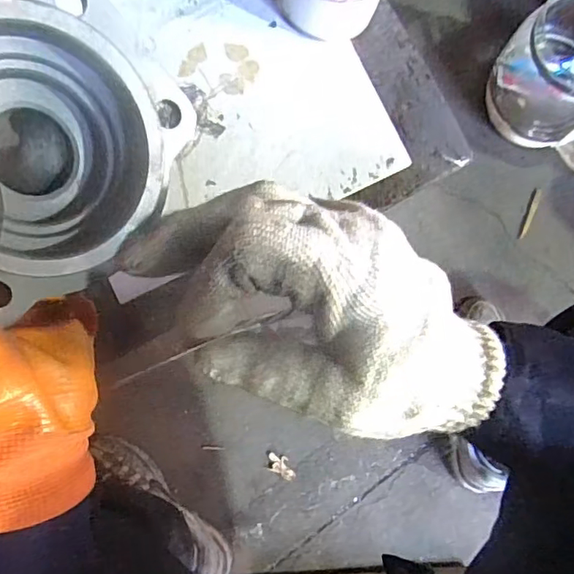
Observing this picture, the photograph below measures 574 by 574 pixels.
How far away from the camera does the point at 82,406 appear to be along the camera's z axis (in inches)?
8.19

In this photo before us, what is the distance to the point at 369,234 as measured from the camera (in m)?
0.193

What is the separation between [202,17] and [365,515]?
65.8 centimetres

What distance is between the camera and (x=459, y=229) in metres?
0.845

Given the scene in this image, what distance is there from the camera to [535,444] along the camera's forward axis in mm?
213

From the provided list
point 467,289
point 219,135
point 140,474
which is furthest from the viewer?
point 467,289

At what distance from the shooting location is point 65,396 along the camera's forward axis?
19.9 centimetres

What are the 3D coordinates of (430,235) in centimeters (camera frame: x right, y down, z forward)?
(21.8, -7.4, 83.4)

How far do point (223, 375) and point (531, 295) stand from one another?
2.422 ft

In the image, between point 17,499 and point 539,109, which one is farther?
point 539,109

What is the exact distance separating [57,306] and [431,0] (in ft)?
2.845

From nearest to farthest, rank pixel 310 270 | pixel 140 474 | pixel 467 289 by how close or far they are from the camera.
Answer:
1. pixel 310 270
2. pixel 140 474
3. pixel 467 289

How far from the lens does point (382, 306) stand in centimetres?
18.2

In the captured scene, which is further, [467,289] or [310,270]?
[467,289]

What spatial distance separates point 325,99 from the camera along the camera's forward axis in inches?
21.20

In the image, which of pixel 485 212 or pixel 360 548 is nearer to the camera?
pixel 360 548

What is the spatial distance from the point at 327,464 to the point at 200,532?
20.6 centimetres

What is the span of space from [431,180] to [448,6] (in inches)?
19.12

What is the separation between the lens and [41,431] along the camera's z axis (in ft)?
0.595

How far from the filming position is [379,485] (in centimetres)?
75.5

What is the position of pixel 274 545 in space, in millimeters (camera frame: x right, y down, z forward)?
(-18, 377, 732)

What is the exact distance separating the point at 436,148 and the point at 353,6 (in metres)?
0.150

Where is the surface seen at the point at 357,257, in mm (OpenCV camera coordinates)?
(24, -9, 183)
